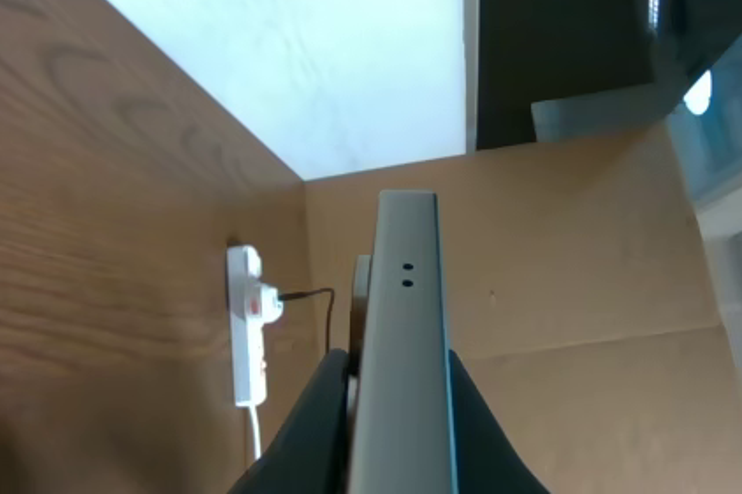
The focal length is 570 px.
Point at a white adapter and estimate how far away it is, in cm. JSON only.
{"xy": [255, 303], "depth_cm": 73.4}
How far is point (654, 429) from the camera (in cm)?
100.1
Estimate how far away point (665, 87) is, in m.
1.078
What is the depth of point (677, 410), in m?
1.003
